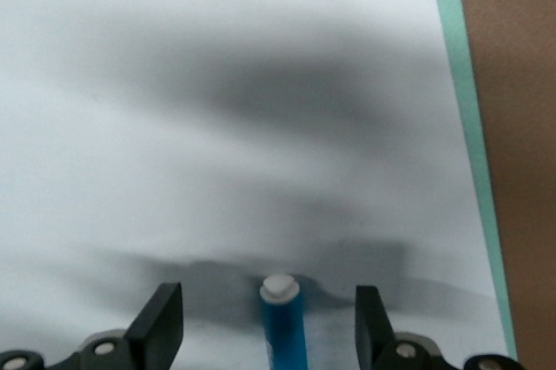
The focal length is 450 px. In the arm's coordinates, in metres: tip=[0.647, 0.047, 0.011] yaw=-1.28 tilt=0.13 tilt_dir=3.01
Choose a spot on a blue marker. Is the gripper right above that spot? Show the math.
Blue marker: at (283, 349)
Spot straight below the gripper: (272, 303)
Gap right in the image ≈ 0.003 m
Gap up in the image ≈ -0.020 m
Image right, in the arm's axes = (cos(yaw), sin(yaw)) = (cos(-1.28), sin(-1.28)) = (0.287, -0.958)
Image up, in the arm's axes = (-sin(yaw), cos(yaw)) = (0.958, 0.287)
Move = gap right · image right + gap up · image up = 0.003 · (0.287, -0.958) + (-0.020) · (0.958, 0.287) = (-0.018, -0.009) m
Goal = tip + move = (0.647, 0.047) + (-0.018, -0.009) = (0.629, 0.038) m
Length of the move = √((-0.018)² + (-0.009)²) = 0.02012 m
Lined up (within 0.02 m)? 0.02012 ≥ 0.02, so no
